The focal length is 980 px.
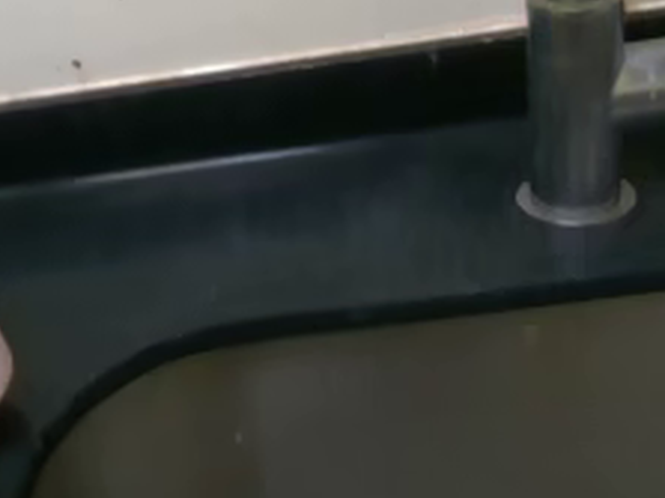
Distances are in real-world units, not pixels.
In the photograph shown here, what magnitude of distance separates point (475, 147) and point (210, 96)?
0.136 metres

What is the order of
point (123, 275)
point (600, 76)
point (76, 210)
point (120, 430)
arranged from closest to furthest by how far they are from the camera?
point (120, 430), point (600, 76), point (123, 275), point (76, 210)

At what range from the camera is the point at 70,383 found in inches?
14.72

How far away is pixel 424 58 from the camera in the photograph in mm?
495

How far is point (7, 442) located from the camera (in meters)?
0.349

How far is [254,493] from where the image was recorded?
0.392m

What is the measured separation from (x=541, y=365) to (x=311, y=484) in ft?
0.337

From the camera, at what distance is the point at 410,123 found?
512 millimetres

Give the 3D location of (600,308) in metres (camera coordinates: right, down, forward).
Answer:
(0.100, 0.022, 0.389)

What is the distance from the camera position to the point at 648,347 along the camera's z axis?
0.396 metres

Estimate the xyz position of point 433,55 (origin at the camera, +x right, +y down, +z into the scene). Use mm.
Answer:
(50, -98, 495)

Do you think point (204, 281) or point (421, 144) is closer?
point (204, 281)

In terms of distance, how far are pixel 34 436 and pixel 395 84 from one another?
0.838 feet

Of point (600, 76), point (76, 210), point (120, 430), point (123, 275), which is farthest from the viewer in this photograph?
point (76, 210)

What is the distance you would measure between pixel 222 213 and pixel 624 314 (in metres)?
0.186

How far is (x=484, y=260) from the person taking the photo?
0.409 metres

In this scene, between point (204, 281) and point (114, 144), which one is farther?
point (114, 144)

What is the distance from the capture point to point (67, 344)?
15.64 inches

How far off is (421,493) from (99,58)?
26.4cm

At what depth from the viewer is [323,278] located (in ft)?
1.355

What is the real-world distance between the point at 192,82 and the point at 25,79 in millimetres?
89

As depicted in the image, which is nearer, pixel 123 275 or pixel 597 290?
pixel 597 290

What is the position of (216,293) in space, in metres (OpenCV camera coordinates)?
(-0.050, 0.018, 0.413)
